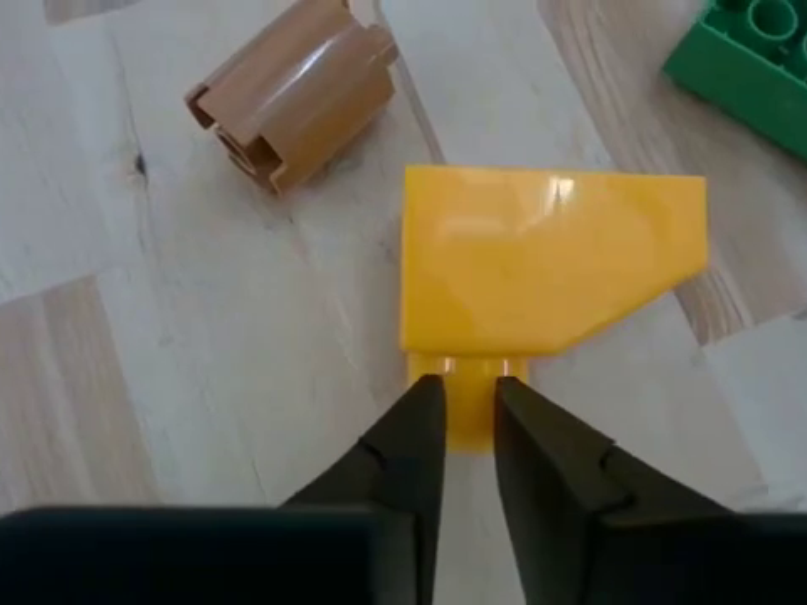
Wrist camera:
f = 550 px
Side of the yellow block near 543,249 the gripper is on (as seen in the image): left
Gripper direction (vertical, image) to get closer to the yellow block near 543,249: up.
